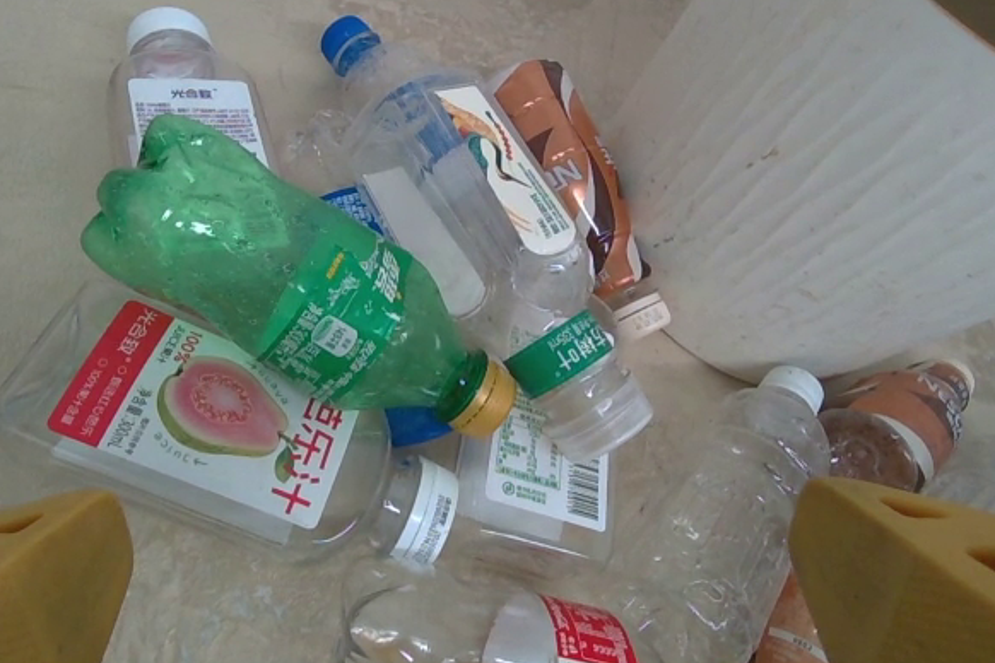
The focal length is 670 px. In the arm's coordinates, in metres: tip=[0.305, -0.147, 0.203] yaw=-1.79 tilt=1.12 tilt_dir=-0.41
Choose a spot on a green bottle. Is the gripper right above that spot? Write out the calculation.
Green bottle: at (286, 275)
Going straight down, the gripper lands at: (256, 650)
Error right in the image: about -0.021 m (measured parallel to the ground, though from here the point appears right of the landing spot)
Error up in the image: about 0.095 m
Image right, in the arm's axes = (cos(yaw), sin(yaw)) = (cos(-1.79), sin(-1.79)) = (-0.217, -0.976)
Image up, in the arm's axes = (-sin(yaw), cos(yaw)) = (0.976, -0.217)
Move = error right * image right + error up * image up = -0.021 * (-0.217, -0.976) + 0.095 * (0.976, -0.217) = (0.097, 0.000) m
Target = tip + move = (0.305, -0.147) + (0.097, 0.000) = (0.402, -0.147) m
Length of the move = sqrt(0.097^2 + 0.000^2) = 0.097 m
Lined up (within 0.02 m)? 0.097 >= 0.02, so no
